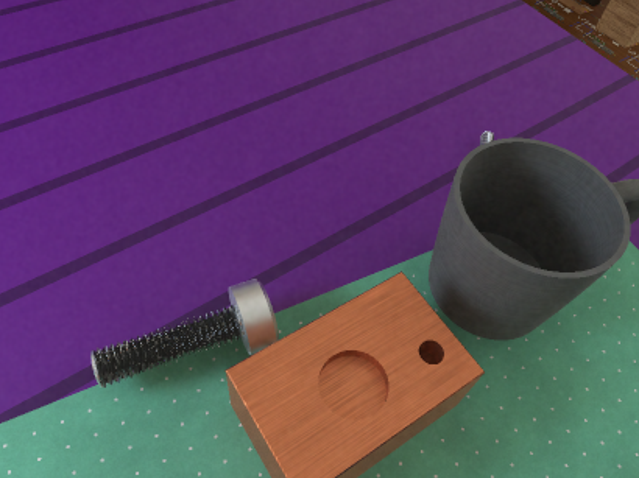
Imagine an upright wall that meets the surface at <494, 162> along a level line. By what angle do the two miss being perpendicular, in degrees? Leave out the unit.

87

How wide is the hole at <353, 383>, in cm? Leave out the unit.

2.6

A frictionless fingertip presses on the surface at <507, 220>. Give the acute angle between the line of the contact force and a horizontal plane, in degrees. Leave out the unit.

6

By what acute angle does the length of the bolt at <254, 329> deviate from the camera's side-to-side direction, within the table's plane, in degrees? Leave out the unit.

23

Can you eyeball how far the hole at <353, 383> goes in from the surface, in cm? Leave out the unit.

0.5

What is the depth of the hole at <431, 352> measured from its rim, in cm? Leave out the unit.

1.1

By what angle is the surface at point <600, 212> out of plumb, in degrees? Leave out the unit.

3

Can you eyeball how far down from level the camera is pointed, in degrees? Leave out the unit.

55

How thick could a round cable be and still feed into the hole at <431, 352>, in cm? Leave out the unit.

1.0

